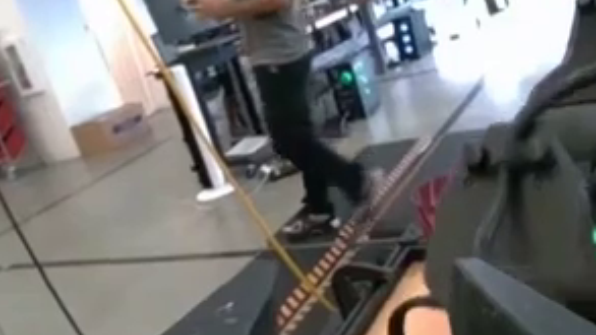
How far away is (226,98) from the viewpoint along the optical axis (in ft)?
16.257

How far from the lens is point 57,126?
619.3 cm

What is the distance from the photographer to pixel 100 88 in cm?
627.8

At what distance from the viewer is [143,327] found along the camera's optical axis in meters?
2.864

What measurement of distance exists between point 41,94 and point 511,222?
638.4 cm

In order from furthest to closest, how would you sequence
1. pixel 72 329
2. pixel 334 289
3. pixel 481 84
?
pixel 481 84, pixel 72 329, pixel 334 289

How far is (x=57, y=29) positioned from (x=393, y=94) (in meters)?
3.143

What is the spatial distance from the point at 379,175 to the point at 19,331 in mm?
2030

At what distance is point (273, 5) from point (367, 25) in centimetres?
269.8

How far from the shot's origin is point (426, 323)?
0.728 meters

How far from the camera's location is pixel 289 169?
441.8cm

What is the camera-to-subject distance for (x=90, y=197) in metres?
5.286

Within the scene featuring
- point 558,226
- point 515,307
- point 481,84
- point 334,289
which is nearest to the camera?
point 515,307

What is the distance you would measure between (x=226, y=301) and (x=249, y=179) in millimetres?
4465

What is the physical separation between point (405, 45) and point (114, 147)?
2868mm

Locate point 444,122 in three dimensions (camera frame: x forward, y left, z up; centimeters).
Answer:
(433.4, -96.6, 29.3)

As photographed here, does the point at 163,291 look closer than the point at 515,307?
No

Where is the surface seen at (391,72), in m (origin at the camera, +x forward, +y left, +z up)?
(5.876, -0.835, 0.848)

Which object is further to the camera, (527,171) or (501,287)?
(527,171)

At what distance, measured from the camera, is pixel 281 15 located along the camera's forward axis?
304.9cm

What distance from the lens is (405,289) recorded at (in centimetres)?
80.1

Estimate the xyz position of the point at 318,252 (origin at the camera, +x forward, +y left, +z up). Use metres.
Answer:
(3.065, -0.096, -0.399)

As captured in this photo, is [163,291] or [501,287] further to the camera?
[163,291]
